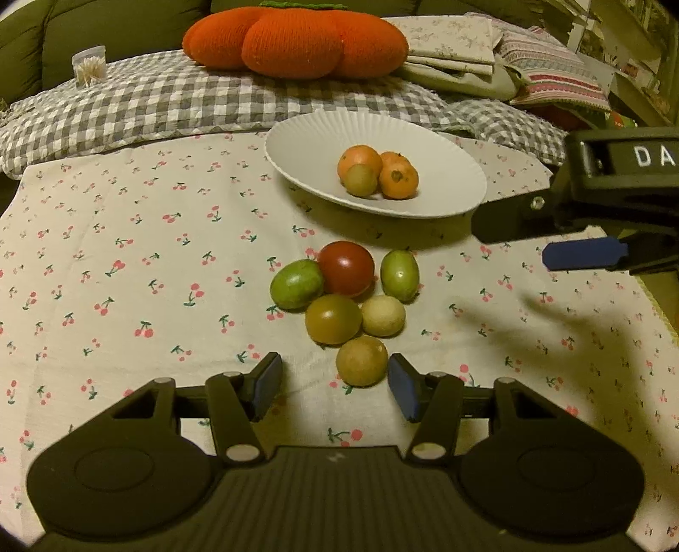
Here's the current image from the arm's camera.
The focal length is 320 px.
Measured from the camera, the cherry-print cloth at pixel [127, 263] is 19.9 centimeters away.
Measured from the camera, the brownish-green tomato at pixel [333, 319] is 16.8 centimeters away.
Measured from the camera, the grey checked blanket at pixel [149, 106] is 30.0 centimeters away.
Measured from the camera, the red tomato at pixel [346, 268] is 19.0 centimeters away.
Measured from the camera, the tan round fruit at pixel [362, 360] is 15.3 centimeters away.
